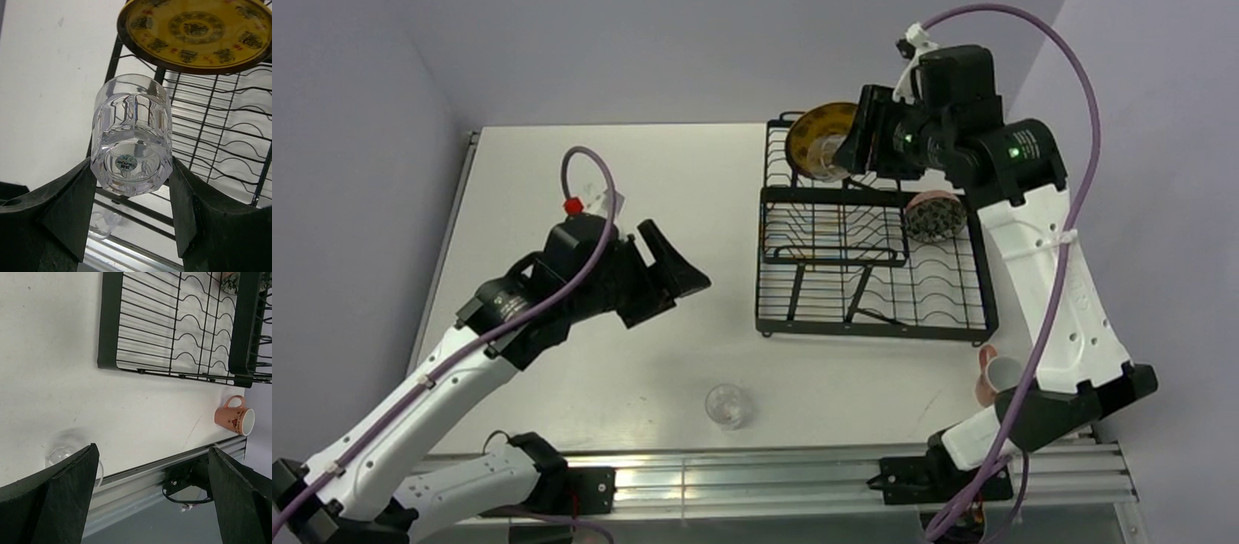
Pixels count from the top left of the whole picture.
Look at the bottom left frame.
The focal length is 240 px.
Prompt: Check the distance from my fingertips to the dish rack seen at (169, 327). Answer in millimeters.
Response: 345mm

